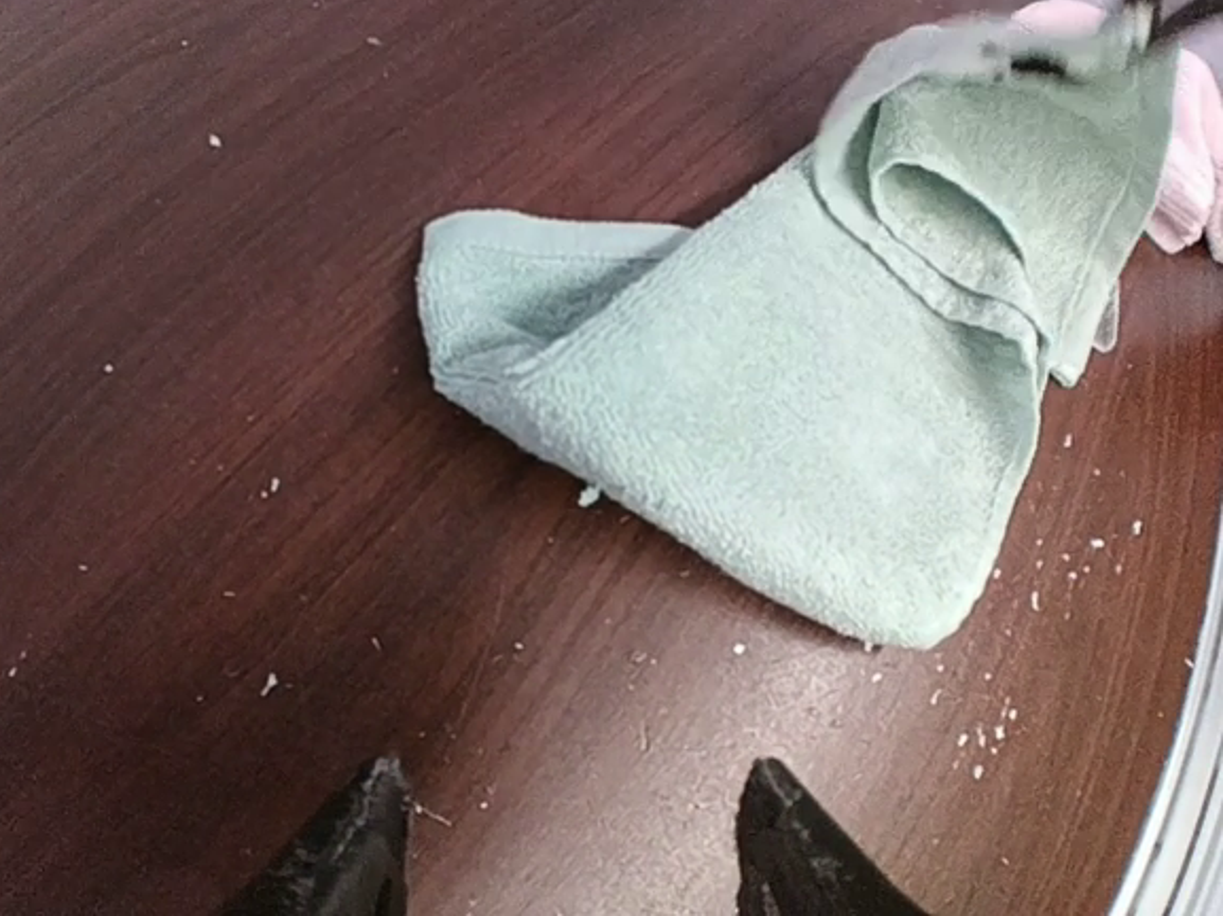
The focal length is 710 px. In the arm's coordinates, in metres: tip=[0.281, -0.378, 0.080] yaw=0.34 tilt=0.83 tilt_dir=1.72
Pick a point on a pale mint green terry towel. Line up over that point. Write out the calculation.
Pale mint green terry towel: at (802, 380)
Where the gripper would land: (511, 760)
Offset right in the picture ≈ 0.073 m
Offset up in the picture ≈ 0.096 m
Picture right, in the arm's axes = (cos(yaw), sin(yaw)) = (cos(0.34), sin(0.34)) = (0.943, 0.333)
Picture up, in the arm's axes = (-sin(yaw), cos(yaw)) = (-0.333, 0.943)
Move = offset right × picture right + offset up × picture up = 0.073 × (0.943, 0.333) + 0.096 × (-0.333, 0.943) = (0.037, 0.115) m
New position = tip + move = (0.281, -0.378) + (0.037, 0.115) = (0.318, -0.263) m
Distance to move = √(0.037² + 0.115²) = 0.121 m
Already lined up (within 0.02 m)? 0.121 ≥ 0.02, so no
